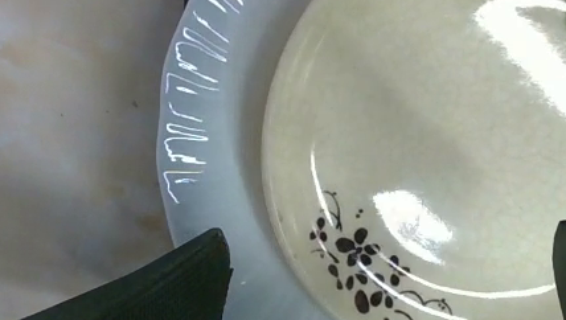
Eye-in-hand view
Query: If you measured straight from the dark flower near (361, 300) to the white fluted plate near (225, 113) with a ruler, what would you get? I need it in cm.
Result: 7.0cm
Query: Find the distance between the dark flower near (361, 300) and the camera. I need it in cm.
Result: I'd estimate 17.6cm.
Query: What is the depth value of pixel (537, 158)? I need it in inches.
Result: Estimated at 7.0in.
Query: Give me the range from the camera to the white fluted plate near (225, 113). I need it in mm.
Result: 170mm.
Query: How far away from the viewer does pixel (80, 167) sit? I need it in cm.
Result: The camera is 20.9cm from pixel (80, 167).
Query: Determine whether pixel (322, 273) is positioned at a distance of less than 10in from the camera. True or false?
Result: true
